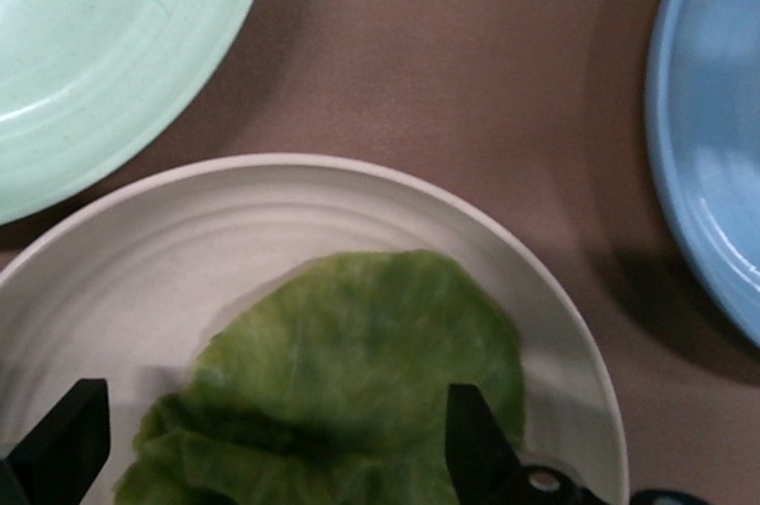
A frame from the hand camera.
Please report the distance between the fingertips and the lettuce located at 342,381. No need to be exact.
~2 centimeters.
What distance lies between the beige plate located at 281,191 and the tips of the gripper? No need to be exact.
~6 centimeters.
